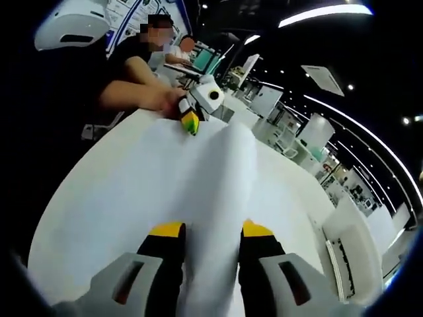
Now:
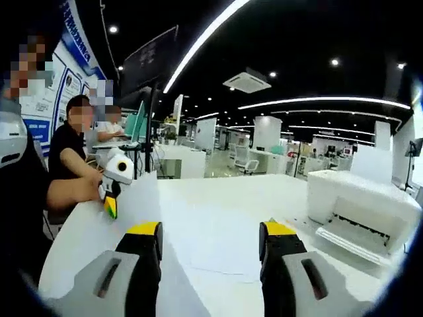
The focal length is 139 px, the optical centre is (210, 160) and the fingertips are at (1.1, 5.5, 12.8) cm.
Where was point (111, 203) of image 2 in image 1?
[195, 118]
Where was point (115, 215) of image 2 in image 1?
[195, 131]
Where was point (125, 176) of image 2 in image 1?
[211, 105]
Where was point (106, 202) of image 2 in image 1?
[189, 116]
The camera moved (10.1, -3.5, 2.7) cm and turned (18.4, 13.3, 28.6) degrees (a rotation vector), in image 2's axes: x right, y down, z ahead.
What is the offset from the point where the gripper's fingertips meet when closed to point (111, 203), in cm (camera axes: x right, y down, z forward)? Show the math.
Match in image 1: (195, 118)
Lens distortion: too large to triangulate
Estimated depth ≈ 22.1 cm
Right of the camera ≈ -20.3 cm
Down from the camera ≈ 8.7 cm
From the fingertips = (right, down, depth) - fingertips = (-20.3, 8.7, 22.1) - (1.1, 5.5, 12.8) = (-21.4, 3.2, 9.3) cm
If I closed now, would that point be between the fingertips? no
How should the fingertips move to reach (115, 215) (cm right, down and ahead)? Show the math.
Match in image 1: (195, 131)
Lens distortion: too large to triangulate
Estimated depth ≈ 21.0 cm
Right of the camera ≈ -18.8 cm
Down from the camera ≈ 10.8 cm
From the fingertips = (right, down, depth) - fingertips = (-18.8, 10.8, 21.0) - (1.1, 5.5, 12.8) = (-19.9, 5.3, 8.2) cm
If I closed now, would that point be between the fingertips? no
